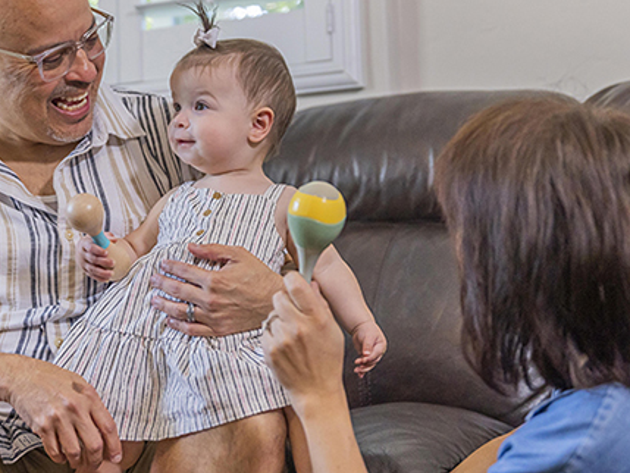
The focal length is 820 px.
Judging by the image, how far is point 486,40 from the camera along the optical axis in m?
2.31

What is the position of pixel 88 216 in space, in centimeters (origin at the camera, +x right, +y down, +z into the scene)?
(-31, -3, 111)

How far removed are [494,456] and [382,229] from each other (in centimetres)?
103

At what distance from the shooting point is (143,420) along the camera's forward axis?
3.75 feet

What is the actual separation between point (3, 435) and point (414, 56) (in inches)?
62.8

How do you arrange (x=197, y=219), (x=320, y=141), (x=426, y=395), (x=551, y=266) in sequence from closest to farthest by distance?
(x=551, y=266), (x=197, y=219), (x=426, y=395), (x=320, y=141)

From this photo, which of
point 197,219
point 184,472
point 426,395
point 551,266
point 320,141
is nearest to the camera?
point 551,266

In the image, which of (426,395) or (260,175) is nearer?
(260,175)

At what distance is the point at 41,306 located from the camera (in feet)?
4.45

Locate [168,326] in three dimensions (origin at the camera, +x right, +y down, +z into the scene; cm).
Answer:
(-22, 13, 121)

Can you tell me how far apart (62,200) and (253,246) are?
35 cm

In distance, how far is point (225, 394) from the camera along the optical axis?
1.09 m

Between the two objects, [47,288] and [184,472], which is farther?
[47,288]

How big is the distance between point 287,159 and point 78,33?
0.81 meters

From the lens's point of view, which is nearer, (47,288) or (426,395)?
(47,288)

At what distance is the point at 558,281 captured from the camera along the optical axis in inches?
28.3

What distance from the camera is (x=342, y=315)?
129 centimetres

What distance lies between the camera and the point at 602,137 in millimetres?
732

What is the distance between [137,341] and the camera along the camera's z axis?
121cm

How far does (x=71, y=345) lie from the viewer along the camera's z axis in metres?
1.22

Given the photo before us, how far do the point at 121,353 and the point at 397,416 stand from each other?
0.52 metres

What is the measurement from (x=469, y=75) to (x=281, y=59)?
1.04m

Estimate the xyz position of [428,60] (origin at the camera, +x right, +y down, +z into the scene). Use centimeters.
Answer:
(32, -50, 237)
